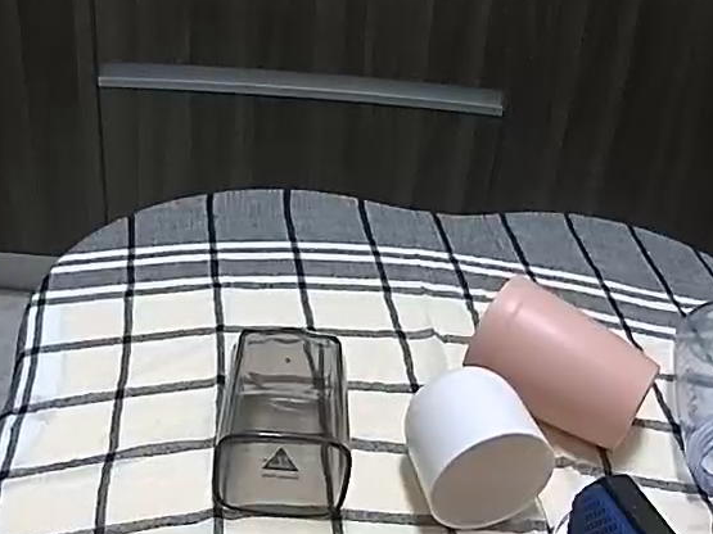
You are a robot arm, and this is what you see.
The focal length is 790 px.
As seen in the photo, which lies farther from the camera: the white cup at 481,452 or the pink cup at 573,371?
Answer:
I think the pink cup.
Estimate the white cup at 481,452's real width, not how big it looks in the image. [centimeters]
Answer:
Around 6.3 centimeters, I'd say.
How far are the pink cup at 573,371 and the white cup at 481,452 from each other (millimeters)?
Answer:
It comes to 100 millimeters.
